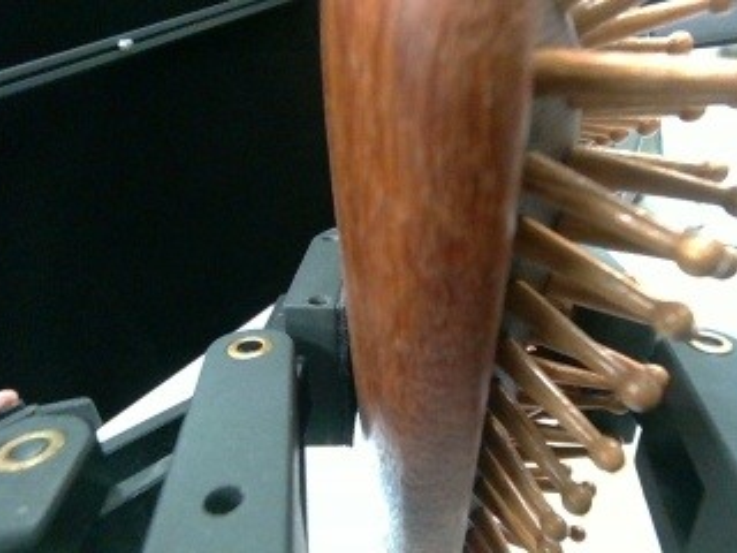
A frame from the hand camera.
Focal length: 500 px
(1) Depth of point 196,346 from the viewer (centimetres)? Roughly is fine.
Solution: 130 cm
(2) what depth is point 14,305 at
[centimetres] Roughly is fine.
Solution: 108 cm
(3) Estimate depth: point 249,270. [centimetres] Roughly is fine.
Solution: 133 cm
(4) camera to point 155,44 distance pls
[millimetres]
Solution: 1050 mm
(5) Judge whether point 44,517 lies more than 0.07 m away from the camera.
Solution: no
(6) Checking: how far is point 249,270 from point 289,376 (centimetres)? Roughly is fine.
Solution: 129 cm
